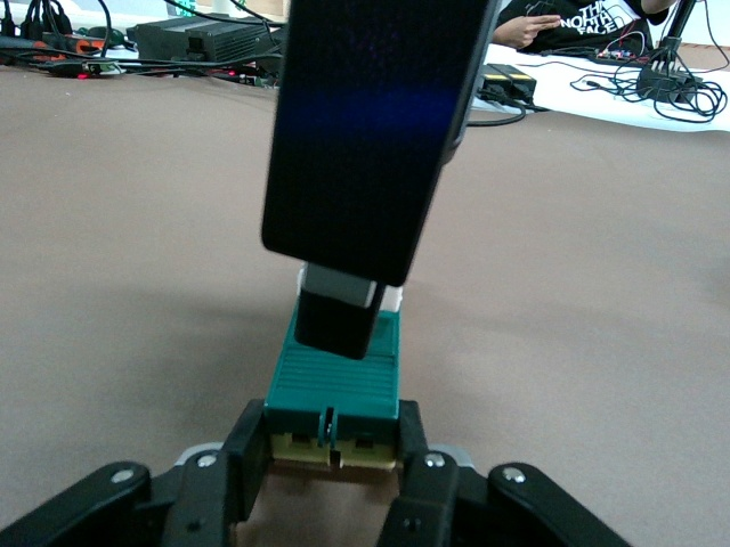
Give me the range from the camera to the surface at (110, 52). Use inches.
28.3 inches

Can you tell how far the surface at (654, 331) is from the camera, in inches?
9.0 inches

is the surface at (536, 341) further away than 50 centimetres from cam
no

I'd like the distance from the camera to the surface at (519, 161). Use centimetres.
42.4 centimetres

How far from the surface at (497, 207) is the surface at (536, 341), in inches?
5.9 inches

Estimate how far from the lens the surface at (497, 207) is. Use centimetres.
33.7 centimetres

